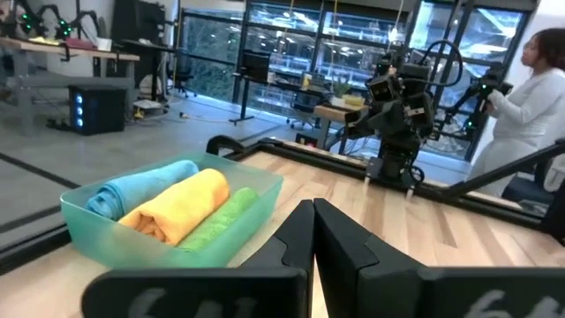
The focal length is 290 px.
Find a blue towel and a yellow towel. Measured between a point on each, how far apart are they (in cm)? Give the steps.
Blue towel: pixel (130, 190), depth: about 35.2 cm
Yellow towel: pixel (168, 216), depth: about 29.5 cm
Offset in the image plane: about 7.4 cm
Depth offset = 35.2 - 29.5 = 5.7 cm
Distance = sqrt(offset in the image plane^2 + depth offset^2) = sqrt(7.4^2 + 5.7^2) = 9.3 cm
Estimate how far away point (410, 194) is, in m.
0.698
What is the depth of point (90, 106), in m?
3.080
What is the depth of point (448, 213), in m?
0.648
